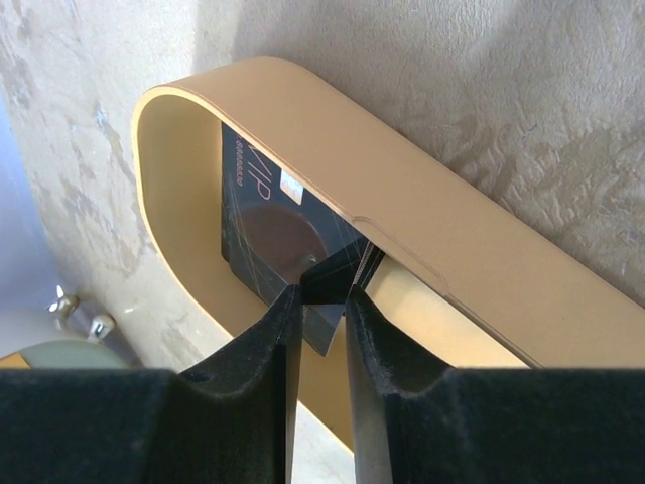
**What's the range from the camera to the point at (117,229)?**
34.2 cm

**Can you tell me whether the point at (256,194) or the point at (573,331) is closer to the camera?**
the point at (573,331)

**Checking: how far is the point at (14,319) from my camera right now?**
52.9 cm

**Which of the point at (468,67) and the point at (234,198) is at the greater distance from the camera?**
the point at (234,198)

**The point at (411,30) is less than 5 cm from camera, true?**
nope

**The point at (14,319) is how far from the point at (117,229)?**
30.2 cm

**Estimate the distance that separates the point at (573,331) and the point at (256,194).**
10.4 cm

